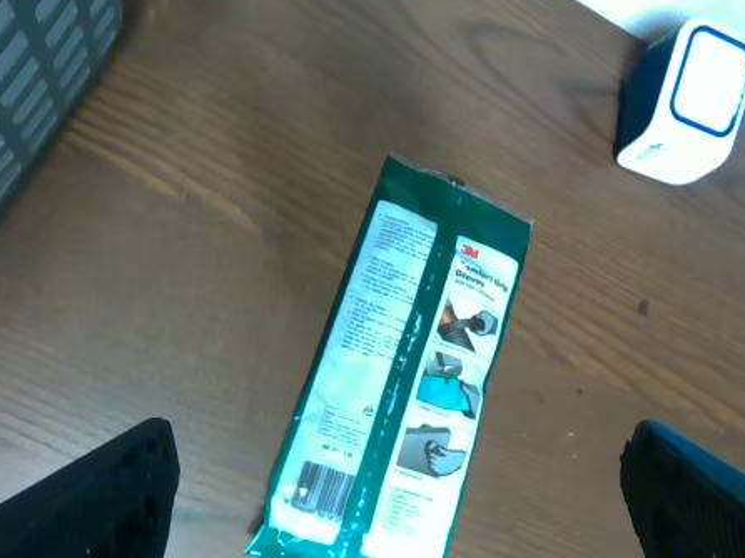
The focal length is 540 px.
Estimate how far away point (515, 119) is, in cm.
49.0
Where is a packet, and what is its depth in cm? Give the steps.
Pixel: (371, 466)
Edge pixels: (317, 354), (481, 409)
Size in the image = sqrt((481 - 317)**2 + (409 - 354)**2) = 173 px
Physical size ~ 12.9 cm
Depth = focal length * physical size / size in the image = 540 * 12.9 / 173 = 40.3 cm
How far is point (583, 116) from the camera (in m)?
0.517
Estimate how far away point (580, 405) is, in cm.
45.1
